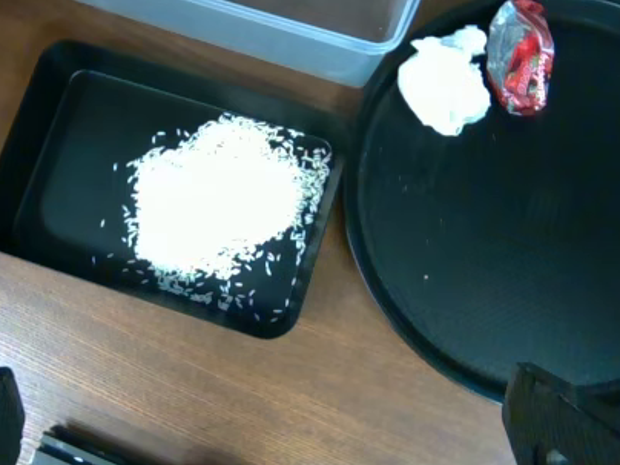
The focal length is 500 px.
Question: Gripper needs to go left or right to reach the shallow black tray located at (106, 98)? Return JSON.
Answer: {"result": "left"}

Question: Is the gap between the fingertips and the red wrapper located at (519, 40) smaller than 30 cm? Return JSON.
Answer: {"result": false}

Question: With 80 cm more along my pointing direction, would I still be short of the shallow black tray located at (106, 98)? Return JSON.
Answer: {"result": false}

